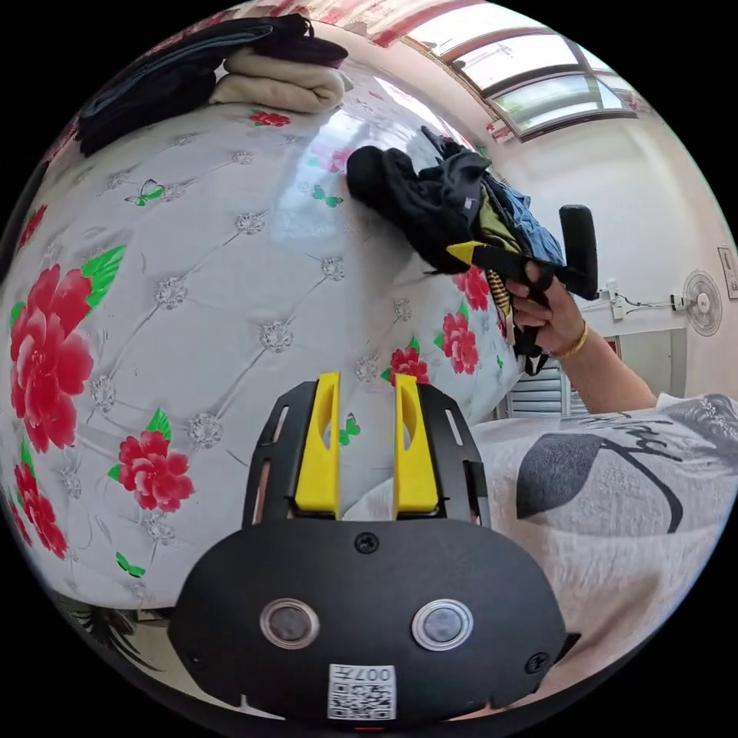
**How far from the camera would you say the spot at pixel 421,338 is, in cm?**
30 centimetres.

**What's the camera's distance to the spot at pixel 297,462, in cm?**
7 centimetres.

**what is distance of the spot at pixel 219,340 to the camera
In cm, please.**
15 centimetres.

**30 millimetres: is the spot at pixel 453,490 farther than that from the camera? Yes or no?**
Yes.

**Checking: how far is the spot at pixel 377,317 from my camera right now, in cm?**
26 centimetres.

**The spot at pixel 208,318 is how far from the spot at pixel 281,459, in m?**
0.15 metres.

